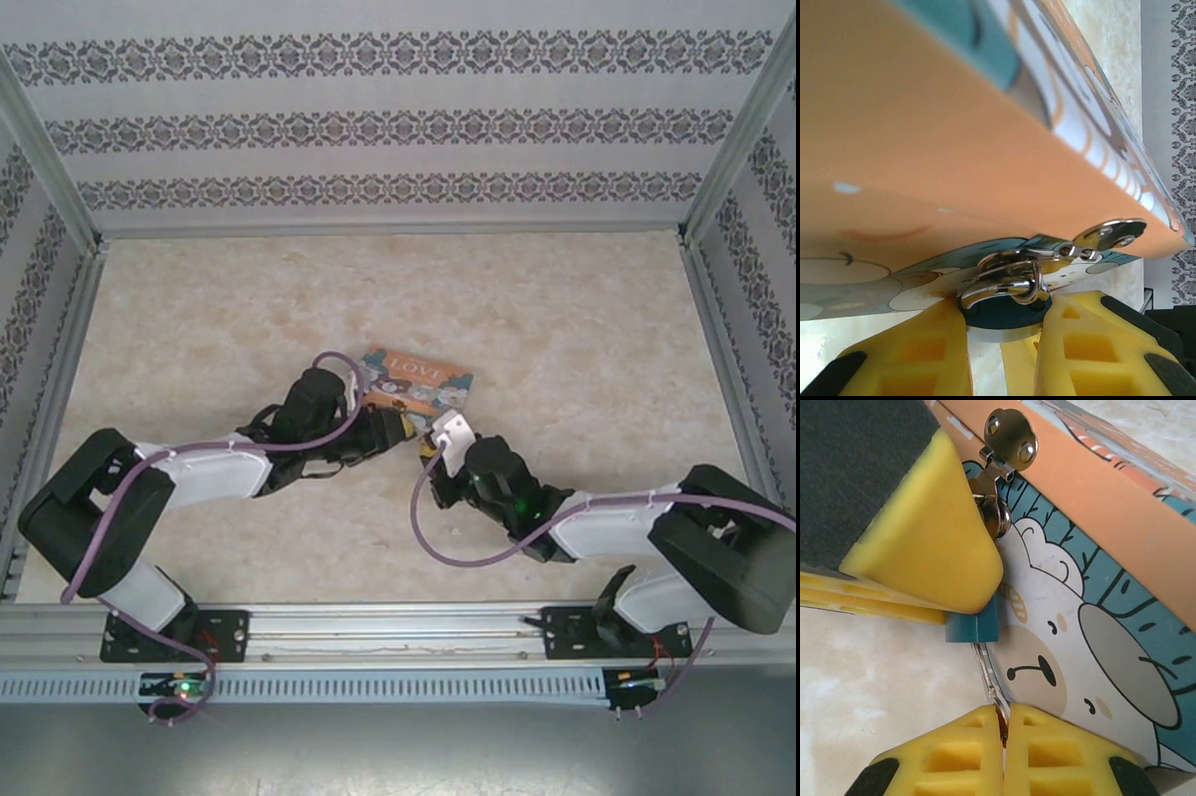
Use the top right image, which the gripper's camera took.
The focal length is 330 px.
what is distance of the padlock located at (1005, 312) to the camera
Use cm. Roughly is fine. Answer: 8 centimetres
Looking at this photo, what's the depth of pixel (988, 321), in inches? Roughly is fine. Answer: 3 inches
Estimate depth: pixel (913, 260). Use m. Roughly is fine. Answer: 0.07 metres
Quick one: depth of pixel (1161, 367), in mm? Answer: 59 millimetres
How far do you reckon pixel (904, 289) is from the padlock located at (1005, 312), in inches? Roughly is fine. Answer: 1 inch
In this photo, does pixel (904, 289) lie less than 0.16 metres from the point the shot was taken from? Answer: Yes
